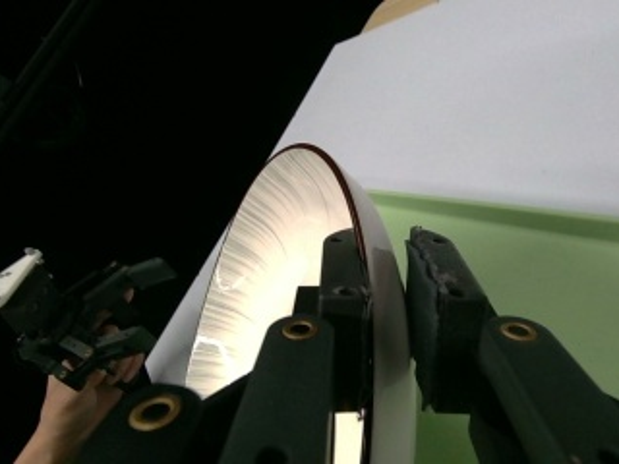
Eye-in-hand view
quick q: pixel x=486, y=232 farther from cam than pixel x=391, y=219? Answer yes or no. No.
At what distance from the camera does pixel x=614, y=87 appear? 20.7 centimetres.
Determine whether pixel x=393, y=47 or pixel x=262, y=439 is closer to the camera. Pixel x=262, y=439.
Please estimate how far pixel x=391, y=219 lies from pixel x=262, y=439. 25.9 centimetres.
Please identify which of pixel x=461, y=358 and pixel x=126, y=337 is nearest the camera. Pixel x=461, y=358.
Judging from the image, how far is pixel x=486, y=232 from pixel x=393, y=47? 28.3 centimetres.
